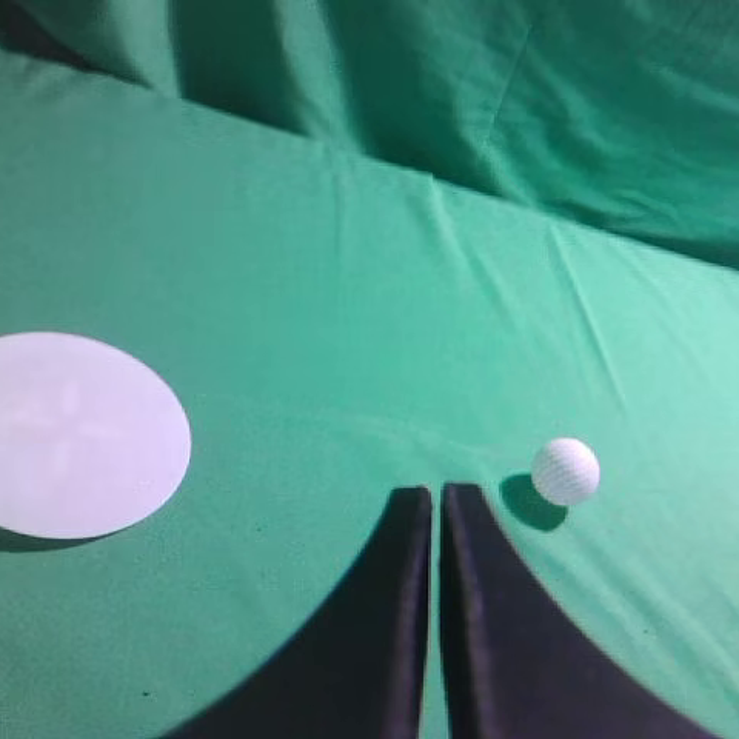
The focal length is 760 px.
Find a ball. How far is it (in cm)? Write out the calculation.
Position in the image: (567, 468)
Endpoints: (565, 438), (565, 507)
Apparent size = 507 - 438 = 69 px
Real size ≈ 4.0 cm
Depth = focal length × real size / apparent size = 760 × 4.0 / 69 = 44.1 cm
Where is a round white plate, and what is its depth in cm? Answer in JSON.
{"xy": [59, 434], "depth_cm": 35.5}
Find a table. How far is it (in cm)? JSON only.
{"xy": [321, 307], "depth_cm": 51.6}
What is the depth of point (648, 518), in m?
0.48
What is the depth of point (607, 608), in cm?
41.4
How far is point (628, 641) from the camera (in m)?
0.40
